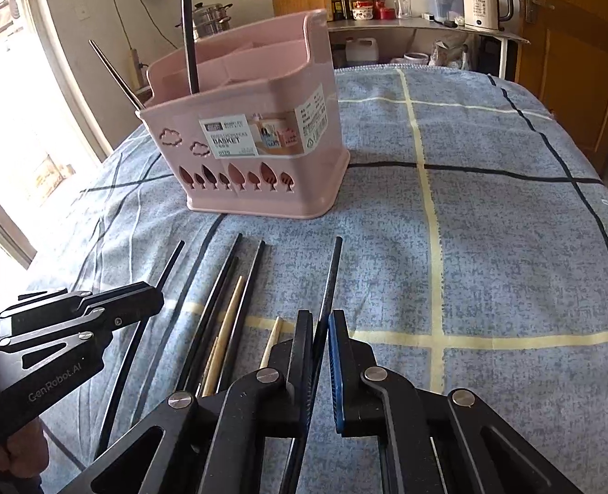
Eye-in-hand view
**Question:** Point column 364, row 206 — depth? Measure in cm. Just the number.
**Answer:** 20.8

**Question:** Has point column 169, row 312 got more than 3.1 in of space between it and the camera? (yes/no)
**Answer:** yes

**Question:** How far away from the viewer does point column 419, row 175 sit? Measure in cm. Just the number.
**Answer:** 21.8

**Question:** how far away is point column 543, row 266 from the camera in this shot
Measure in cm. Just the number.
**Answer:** 13.7

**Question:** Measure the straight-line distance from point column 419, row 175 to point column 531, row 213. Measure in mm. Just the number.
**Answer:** 101

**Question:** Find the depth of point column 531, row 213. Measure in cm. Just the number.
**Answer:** 16.6

